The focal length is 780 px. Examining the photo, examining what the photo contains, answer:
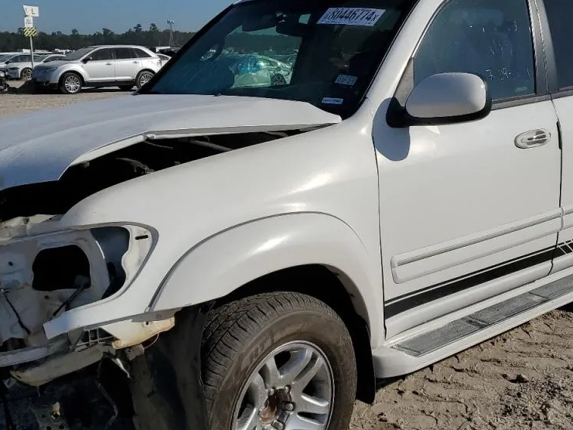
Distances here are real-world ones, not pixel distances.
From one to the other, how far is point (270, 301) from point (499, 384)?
1772 millimetres

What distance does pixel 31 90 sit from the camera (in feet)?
89.8

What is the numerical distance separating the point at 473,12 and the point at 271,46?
3.38 ft

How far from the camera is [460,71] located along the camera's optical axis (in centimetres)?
357

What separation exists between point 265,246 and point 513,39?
1.95m

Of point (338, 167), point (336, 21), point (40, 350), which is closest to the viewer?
point (40, 350)

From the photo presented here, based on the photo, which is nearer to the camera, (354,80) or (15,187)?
(15,187)

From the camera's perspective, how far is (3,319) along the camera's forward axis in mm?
2673

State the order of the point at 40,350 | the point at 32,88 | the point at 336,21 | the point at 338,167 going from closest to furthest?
the point at 40,350 → the point at 338,167 → the point at 336,21 → the point at 32,88

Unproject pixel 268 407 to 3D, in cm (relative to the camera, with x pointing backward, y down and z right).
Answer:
(-298, 74, -7)

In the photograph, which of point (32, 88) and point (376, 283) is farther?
point (32, 88)

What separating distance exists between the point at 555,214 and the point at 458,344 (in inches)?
39.8

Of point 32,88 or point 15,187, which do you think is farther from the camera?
point 32,88

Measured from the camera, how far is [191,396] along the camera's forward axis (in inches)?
101

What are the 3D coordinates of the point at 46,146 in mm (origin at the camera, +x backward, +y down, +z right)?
(-2810, -243, -848)

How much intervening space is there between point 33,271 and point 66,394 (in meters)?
0.45

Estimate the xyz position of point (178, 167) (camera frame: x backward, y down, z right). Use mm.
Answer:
(-2756, -167, -379)

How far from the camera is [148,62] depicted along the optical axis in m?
26.7

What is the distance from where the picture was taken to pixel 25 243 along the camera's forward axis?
2.71 metres

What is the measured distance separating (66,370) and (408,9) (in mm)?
2125

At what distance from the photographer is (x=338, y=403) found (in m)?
3.08

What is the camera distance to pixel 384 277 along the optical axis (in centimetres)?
322

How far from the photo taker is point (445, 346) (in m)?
3.33
